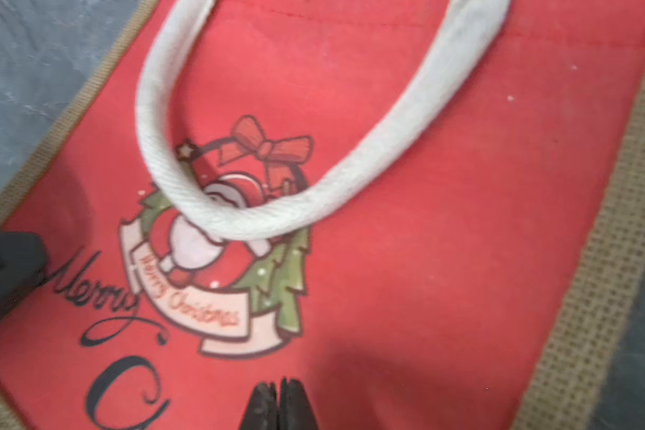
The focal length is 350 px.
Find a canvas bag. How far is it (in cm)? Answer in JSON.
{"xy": [395, 302], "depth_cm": 12.3}
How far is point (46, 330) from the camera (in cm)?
16.8
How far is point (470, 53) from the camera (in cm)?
12.6
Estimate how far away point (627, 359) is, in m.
0.111
